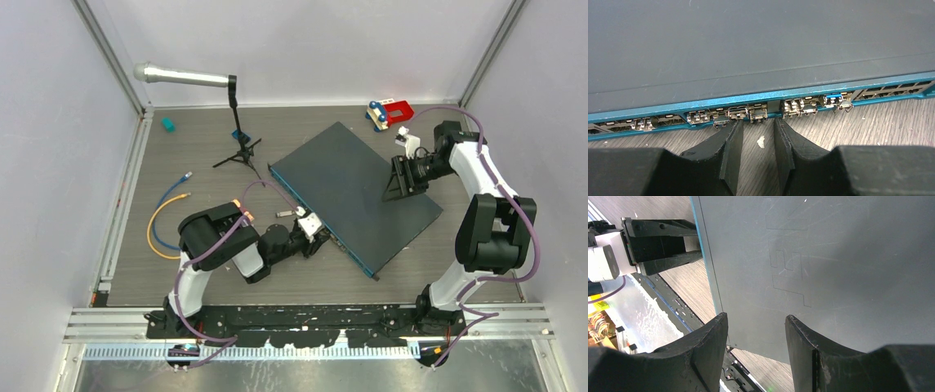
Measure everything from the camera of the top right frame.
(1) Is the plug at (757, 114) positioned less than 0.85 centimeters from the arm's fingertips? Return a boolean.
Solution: False
